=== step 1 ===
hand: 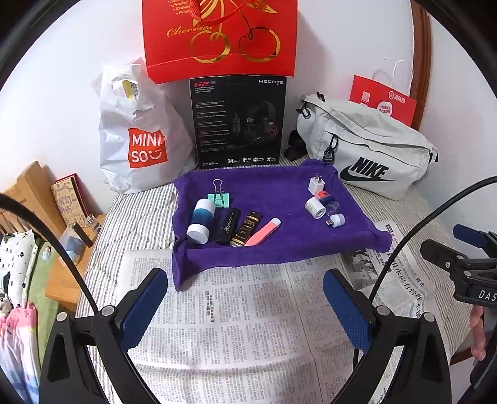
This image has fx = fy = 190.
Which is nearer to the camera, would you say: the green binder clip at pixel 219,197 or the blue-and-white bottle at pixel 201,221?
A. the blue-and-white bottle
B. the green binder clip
A
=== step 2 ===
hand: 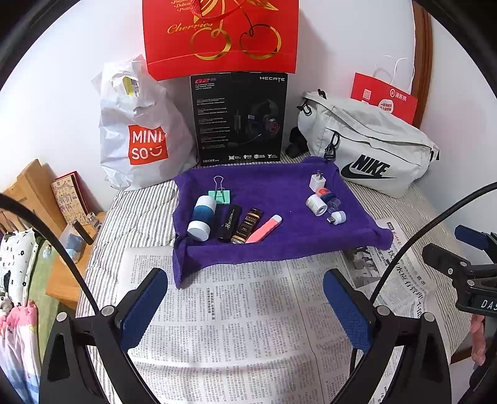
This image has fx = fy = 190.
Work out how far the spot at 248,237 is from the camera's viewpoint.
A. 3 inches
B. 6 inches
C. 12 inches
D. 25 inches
C
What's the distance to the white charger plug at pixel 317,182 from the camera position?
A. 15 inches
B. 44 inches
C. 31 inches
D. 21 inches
A
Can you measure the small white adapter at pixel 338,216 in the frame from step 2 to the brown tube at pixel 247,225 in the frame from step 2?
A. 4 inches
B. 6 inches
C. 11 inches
B
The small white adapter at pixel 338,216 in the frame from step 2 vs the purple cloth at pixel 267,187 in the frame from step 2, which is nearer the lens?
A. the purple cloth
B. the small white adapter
B
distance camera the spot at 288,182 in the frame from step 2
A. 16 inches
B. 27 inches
A
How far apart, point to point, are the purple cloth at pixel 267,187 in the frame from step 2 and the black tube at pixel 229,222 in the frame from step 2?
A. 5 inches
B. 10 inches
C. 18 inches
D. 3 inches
A
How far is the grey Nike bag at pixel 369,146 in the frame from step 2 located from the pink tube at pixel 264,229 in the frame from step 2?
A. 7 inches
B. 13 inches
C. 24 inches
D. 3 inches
B
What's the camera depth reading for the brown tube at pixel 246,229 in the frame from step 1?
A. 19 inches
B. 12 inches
B
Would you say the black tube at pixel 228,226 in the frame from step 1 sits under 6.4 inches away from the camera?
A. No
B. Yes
A
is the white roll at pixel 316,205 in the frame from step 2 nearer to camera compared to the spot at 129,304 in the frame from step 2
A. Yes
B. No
B
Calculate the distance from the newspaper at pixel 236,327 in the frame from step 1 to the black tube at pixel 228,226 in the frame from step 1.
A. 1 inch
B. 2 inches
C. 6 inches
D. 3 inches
C
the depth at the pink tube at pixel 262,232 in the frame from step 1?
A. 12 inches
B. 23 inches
A
